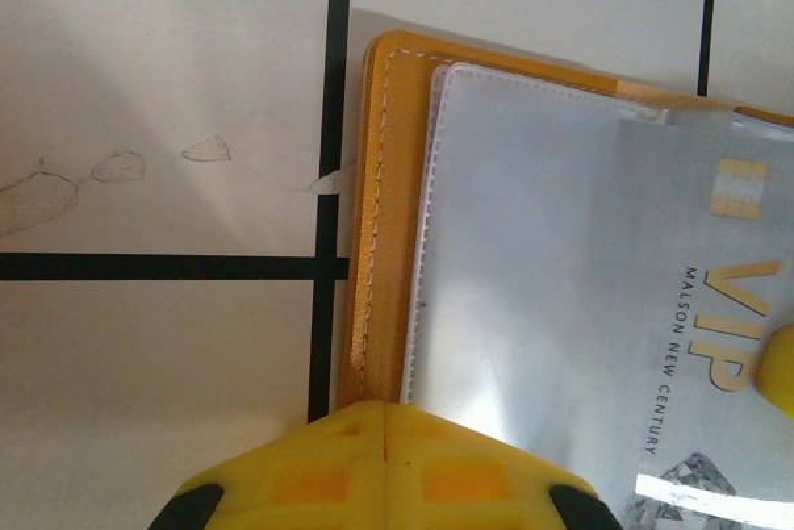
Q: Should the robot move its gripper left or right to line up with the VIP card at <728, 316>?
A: right
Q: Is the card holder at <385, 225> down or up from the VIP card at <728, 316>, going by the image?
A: up
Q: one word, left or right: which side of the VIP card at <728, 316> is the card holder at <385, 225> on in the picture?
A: left
